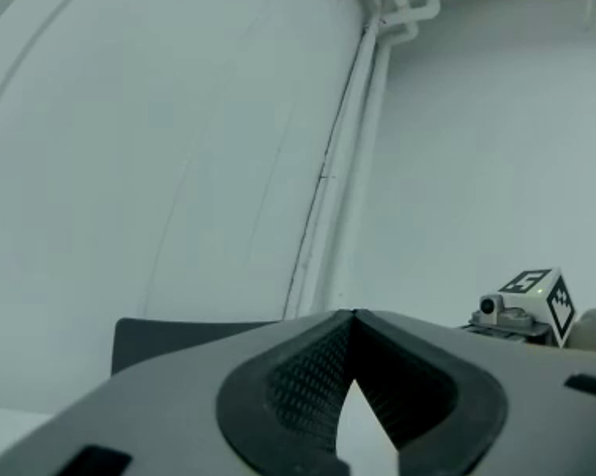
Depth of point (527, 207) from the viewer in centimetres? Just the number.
72.5
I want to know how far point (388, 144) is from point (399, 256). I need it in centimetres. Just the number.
63.7
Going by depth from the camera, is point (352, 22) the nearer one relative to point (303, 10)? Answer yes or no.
No.
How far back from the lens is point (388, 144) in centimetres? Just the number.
118.7
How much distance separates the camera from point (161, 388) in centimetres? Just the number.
5.9
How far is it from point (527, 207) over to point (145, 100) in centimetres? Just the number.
139.5
